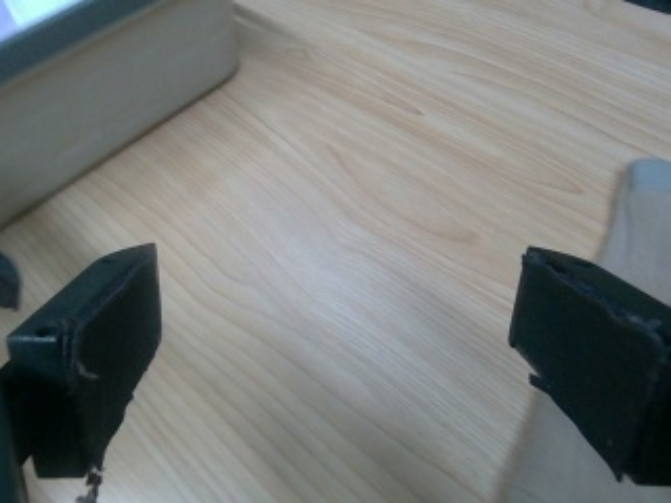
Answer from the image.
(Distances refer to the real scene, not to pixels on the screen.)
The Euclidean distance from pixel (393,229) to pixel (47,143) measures 18 centimeters.
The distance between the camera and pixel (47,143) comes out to 22 centimeters.
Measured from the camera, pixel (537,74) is 30 centimeters away.
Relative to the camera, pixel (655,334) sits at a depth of 7 centimeters.
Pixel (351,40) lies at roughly 33 centimeters from the camera.
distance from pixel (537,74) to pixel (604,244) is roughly 13 centimeters
